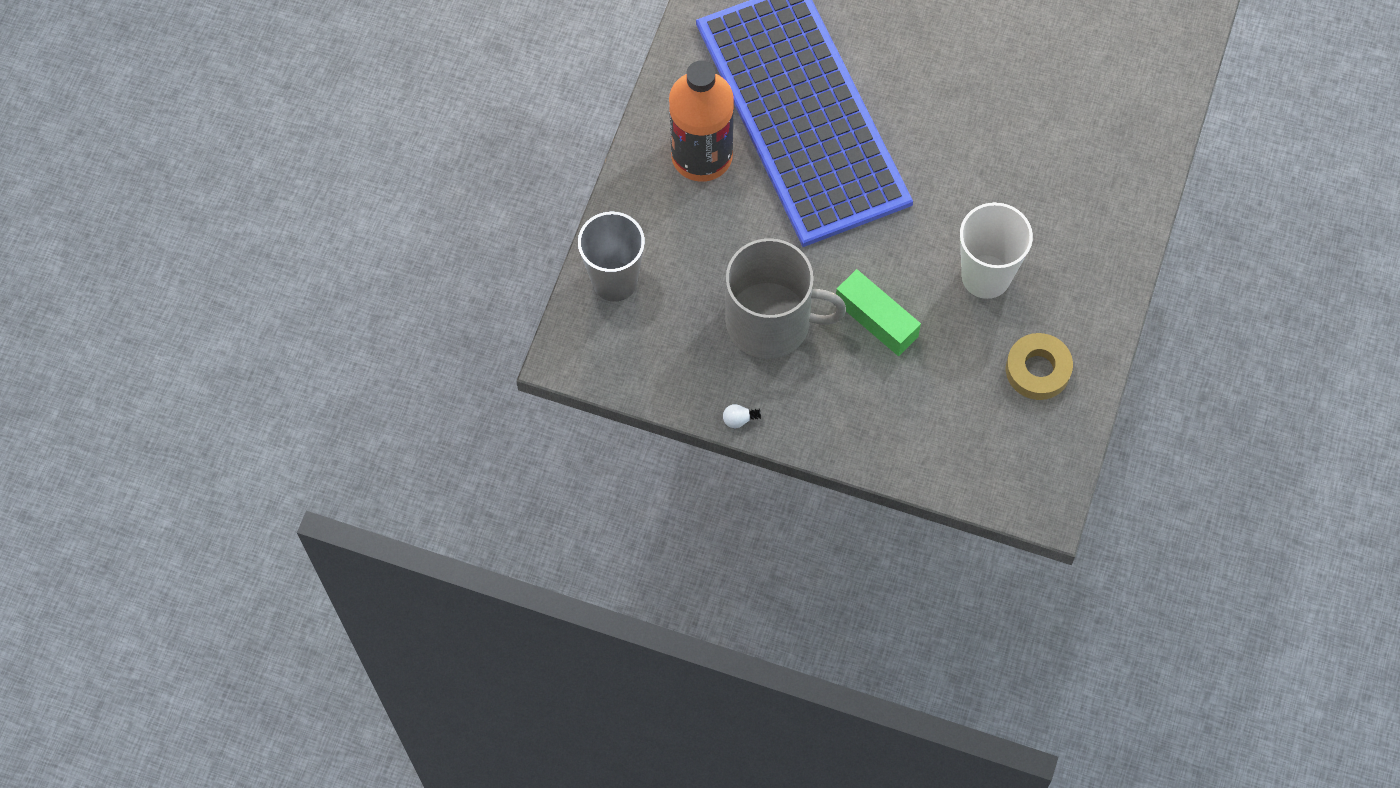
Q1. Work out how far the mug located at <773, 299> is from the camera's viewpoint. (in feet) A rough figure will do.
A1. Roughly 8 feet.

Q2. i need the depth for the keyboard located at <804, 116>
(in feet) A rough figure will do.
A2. Roughly 9 feet.

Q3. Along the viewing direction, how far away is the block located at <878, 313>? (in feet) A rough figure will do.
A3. Roughly 8 feet.

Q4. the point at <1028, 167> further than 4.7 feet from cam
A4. Yes.

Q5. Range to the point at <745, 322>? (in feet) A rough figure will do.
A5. Roughly 8 feet.

